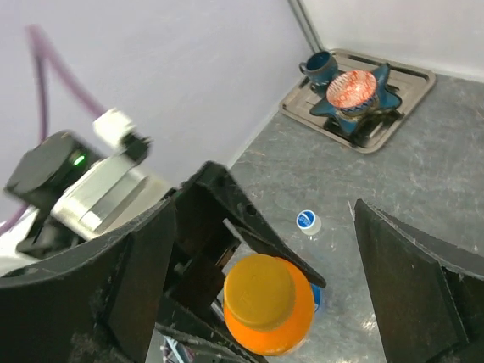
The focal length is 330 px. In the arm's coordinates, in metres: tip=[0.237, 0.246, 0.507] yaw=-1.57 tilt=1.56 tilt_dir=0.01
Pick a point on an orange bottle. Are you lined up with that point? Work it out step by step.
Orange bottle: at (268, 294)
Where the gripper would land if lowered vertically: (421, 361)
Error right in the picture ~ -0.028 m
Error up in the picture ~ -0.018 m, after correcting for the viewing angle (in raw pixels, the point is above the landing spot)
Picture right, in the arm's axes = (cos(yaw), sin(yaw)) = (cos(-1.57), sin(-1.57)) = (0.001, -1.000)
Picture up, in the arm's axes = (-sin(yaw), cos(yaw)) = (1.000, 0.001)
Move = error right * picture right + error up * picture up = -0.028 * (0.001, -1.000) + (-0.018) * (1.000, 0.001) = (-0.018, 0.028) m
Target = tip + move = (0.237, 0.246) + (-0.018, 0.028) = (0.219, 0.274) m
Length of the move = sqrt((-0.018)**2 + 0.028**2) = 0.033 m
Lined up (within 0.02 m)? 0.033 >= 0.02, so no
